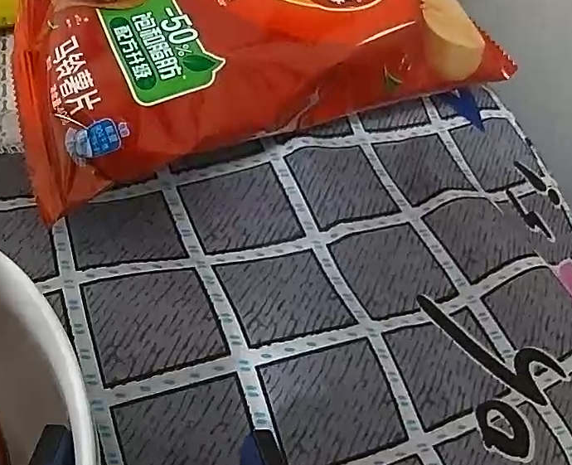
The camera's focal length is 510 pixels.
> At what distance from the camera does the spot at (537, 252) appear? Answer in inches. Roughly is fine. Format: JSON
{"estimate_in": 8}
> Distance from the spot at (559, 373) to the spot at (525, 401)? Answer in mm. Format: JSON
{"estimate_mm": 17}
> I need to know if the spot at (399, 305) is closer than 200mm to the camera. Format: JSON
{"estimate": true}
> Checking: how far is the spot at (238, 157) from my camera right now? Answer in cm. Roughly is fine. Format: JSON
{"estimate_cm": 20}
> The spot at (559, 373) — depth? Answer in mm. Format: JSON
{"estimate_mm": 148}
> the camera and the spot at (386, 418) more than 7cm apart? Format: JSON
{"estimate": true}
